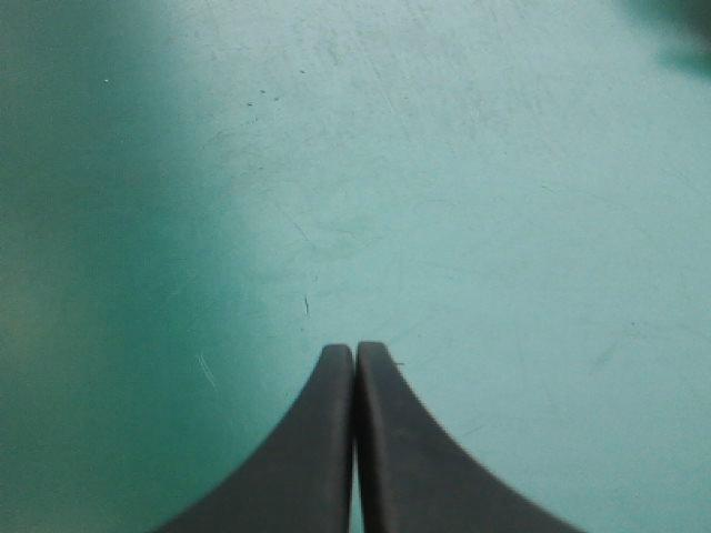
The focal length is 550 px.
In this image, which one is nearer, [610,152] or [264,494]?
[264,494]

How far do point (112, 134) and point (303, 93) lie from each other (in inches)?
4.54

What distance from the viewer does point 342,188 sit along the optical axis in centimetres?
30.8

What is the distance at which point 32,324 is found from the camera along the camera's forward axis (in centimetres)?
26.2

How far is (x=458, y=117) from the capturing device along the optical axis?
1.108 ft

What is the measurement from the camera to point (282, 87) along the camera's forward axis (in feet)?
1.13

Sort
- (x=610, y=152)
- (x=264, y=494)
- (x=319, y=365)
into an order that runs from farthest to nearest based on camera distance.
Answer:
1. (x=610, y=152)
2. (x=319, y=365)
3. (x=264, y=494)

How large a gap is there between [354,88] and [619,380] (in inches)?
8.70

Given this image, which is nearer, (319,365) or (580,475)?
(319,365)

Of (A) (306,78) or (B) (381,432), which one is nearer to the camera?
(B) (381,432)

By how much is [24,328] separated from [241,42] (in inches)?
8.52

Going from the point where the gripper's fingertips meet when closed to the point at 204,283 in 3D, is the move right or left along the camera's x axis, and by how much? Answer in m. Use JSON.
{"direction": "left", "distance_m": 0.075}

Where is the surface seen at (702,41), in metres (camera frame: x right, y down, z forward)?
(0.240, -0.135, 0.378)

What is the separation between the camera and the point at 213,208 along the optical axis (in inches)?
11.76

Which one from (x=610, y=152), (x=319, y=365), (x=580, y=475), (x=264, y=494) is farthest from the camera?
(x=610, y=152)

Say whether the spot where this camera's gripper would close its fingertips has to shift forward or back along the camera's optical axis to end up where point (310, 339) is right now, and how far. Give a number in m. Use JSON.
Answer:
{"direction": "forward", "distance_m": 0.143}

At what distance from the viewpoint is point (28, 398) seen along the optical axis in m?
0.24

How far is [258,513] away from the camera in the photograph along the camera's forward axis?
0.201 ft

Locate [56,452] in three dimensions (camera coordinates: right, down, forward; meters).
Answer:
(-0.124, 0.090, 0.234)

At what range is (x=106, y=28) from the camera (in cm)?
36.7

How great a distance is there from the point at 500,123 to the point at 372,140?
0.08 m

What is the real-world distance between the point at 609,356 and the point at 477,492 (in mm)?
227

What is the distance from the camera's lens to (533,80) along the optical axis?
1.165 ft

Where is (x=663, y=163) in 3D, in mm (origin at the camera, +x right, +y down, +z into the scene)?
(182, -44, 323)

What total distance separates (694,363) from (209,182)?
0.860ft

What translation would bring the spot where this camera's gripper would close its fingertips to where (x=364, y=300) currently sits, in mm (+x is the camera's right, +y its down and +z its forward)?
(5, -1, 154)

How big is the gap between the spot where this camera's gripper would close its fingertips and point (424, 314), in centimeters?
15.5
